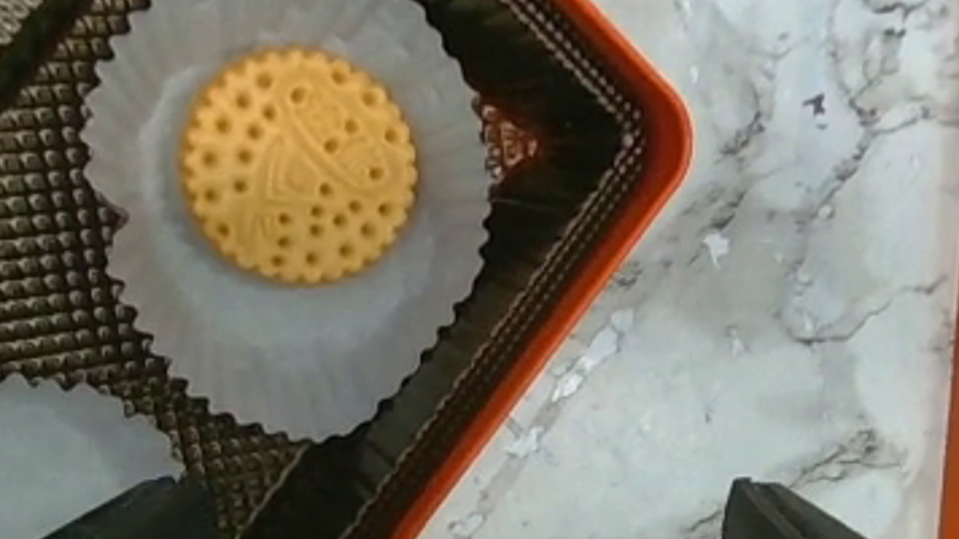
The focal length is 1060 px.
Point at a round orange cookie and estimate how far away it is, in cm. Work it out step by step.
Position in the image: (300, 154)
Endpoints: (181, 167), (416, 167)
Size in pixels = 416 - 181 = 235 px
Real size ≈ 4.7 cm
Distance = focal length × real size / size in pixels = 1060 × 4.7 / 235 = 21.2 cm
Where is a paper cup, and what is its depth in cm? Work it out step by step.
Position in the image: (300, 359)
Endpoints: (117, 235), (484, 150)
Size in pixels = √((484 - 117)² + (235 - 150)²) = 377 px
Real size ≈ 7.4 cm
Distance = focal length × real size / size in pixels = 1060 × 7.4 / 377 = 20.8 cm
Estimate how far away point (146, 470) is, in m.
0.20
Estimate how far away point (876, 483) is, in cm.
31.0
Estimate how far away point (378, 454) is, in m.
0.21
